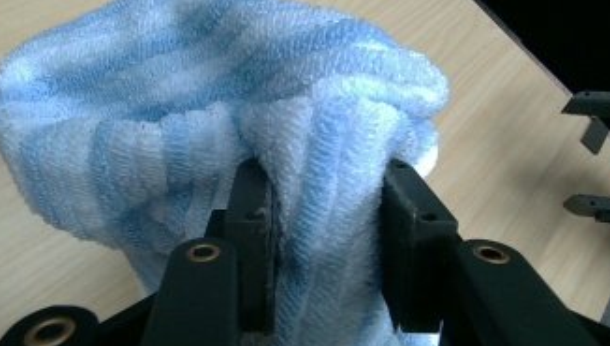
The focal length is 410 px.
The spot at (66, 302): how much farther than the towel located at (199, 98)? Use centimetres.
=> 11.0 cm
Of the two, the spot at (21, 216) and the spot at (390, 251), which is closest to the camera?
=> The spot at (390, 251)
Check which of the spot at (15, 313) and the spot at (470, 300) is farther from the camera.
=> The spot at (15, 313)
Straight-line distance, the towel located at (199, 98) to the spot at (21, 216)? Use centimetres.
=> 18.5 cm
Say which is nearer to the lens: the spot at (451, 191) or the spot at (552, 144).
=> The spot at (451, 191)
